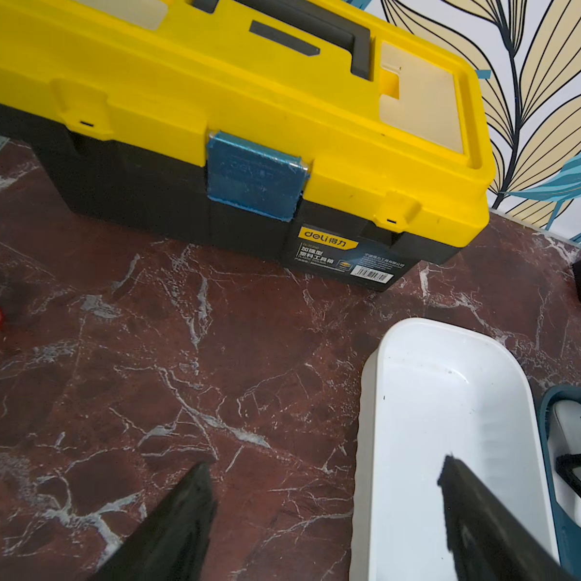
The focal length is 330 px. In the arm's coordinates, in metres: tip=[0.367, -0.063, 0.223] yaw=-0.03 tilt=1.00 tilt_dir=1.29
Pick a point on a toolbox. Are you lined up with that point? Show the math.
Toolbox: pixel (215, 100)
Where the gripper would land if lowered vertically: (236, 474)
Offset right in the image ≈ -0.055 m
Offset up in the image ≈ 0.181 m
Image right, in the arm's axes = (cos(yaw), sin(yaw)) = (cos(-0.03), sin(-0.03)) = (1.000, -0.030)
Image up, in the arm's axes = (-sin(yaw), cos(yaw)) = (0.030, 1.000)
Move = offset right × image right + offset up × image up = -0.055 × (1.000, -0.030) + 0.181 × (0.030, 1.000) = (-0.050, 0.183) m
Target = tip + move = (0.367, -0.063) + (-0.050, 0.183) = (0.317, 0.120) m
Distance to move = √((-0.050)² + 0.183²) = 0.190 m
Lined up (within 0.02 m)? 0.190 ≥ 0.02, so no
